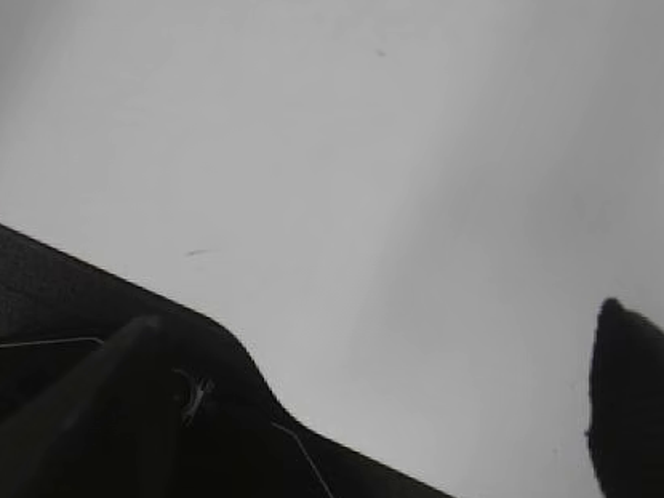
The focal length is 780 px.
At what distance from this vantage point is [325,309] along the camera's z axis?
345 mm

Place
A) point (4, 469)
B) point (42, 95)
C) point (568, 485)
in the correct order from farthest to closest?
point (42, 95) → point (568, 485) → point (4, 469)

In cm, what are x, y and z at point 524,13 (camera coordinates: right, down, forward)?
(8.8, -10.8, 34.9)

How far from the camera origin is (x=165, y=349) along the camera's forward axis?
11.8 cm

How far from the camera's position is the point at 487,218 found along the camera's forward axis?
34.1cm

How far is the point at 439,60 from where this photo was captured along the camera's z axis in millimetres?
352

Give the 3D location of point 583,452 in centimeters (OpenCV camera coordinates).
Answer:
(10.4, 8.4, 32.6)

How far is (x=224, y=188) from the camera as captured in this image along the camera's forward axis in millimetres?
357

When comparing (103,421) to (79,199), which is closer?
(103,421)

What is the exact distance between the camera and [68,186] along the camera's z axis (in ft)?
1.201

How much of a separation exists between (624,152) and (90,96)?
24.4 centimetres

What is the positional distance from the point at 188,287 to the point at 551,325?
6.26 inches

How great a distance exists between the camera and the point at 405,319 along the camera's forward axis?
1.118ft

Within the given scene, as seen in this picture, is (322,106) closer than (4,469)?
No

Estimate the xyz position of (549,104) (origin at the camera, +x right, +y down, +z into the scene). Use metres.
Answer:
(0.098, -0.065, 0.343)

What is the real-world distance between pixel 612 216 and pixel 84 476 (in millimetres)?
288

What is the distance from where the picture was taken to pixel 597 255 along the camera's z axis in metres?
0.334

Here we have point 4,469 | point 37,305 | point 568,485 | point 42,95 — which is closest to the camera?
point 4,469

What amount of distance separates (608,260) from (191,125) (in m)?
0.196

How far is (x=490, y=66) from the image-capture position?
0.349 m

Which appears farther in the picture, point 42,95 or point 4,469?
point 42,95

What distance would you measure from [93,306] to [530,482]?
98.4cm
